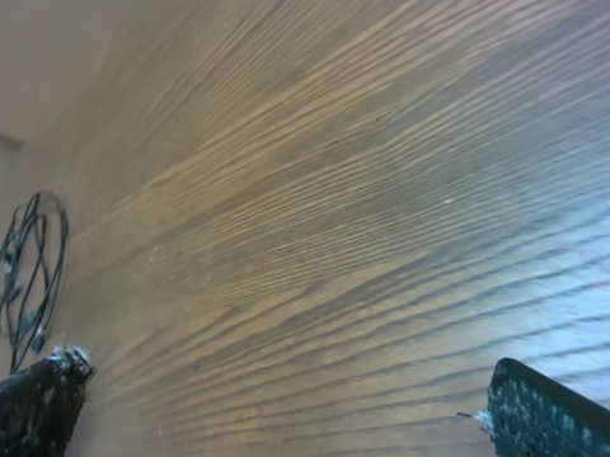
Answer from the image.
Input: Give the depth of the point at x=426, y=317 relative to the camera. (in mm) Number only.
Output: 200
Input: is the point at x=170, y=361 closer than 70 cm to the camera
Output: Yes
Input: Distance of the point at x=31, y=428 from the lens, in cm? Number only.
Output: 7.3
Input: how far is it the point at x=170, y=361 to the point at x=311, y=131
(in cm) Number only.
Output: 21.3
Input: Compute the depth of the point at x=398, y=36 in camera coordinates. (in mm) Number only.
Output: 258
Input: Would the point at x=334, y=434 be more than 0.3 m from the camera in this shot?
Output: No
